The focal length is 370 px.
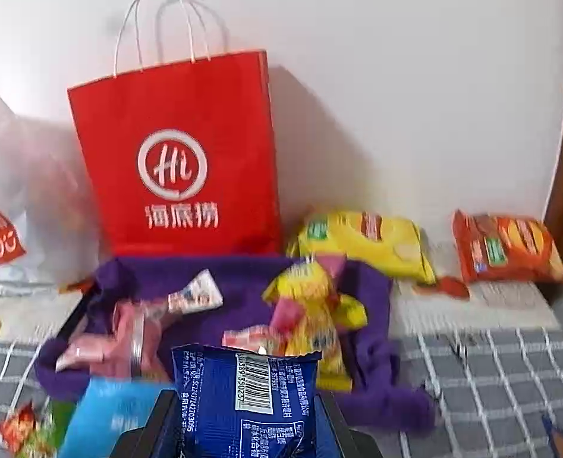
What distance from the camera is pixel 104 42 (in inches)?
16.58

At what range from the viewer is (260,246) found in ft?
1.457

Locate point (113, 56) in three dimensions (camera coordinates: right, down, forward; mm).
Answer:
(-219, -252, 432)

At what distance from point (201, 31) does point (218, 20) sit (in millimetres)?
26

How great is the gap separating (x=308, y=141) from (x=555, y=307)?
19.95 inches

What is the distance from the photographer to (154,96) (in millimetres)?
362

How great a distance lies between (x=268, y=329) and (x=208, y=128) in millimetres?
217

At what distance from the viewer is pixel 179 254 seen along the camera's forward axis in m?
0.457

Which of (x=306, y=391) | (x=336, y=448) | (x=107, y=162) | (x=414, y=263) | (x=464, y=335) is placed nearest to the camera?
(x=336, y=448)

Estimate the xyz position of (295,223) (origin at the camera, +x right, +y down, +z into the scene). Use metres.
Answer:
(0.021, -0.008, 0.553)

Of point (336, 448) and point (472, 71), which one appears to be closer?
point (336, 448)

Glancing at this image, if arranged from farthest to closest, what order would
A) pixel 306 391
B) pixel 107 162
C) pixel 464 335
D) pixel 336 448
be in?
1. pixel 107 162
2. pixel 464 335
3. pixel 306 391
4. pixel 336 448

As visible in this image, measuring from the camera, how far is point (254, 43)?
433mm

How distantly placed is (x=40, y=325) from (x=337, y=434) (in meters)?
0.451

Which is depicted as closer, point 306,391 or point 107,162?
point 306,391

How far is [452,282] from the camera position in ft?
1.482

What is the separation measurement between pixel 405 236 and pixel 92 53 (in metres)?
0.499

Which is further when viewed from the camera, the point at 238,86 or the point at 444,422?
the point at 238,86

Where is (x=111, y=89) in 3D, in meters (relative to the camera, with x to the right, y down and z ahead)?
(-0.180, -0.164, 0.356)

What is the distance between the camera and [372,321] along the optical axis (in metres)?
0.344

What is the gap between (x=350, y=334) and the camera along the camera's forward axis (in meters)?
0.347

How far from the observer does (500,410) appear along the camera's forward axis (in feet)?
0.877

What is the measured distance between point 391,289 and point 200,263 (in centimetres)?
23.9
